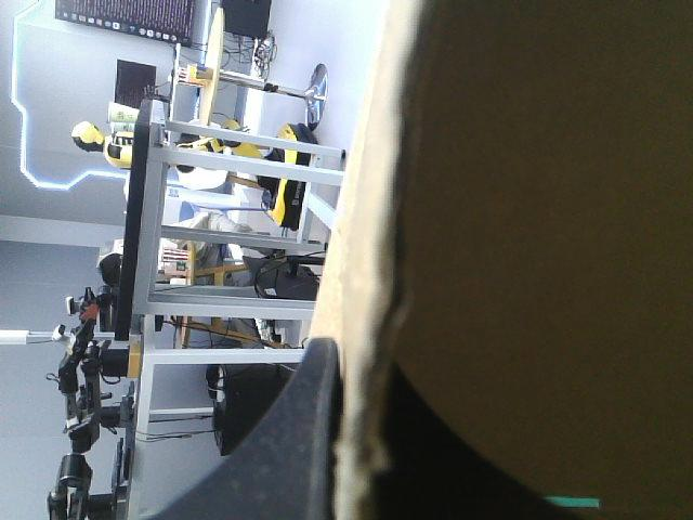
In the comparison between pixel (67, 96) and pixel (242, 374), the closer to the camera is pixel (242, 374).
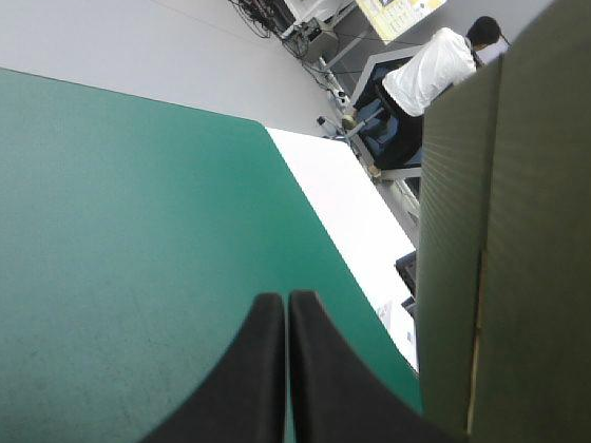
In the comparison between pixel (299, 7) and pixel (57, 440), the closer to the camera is pixel (57, 440).
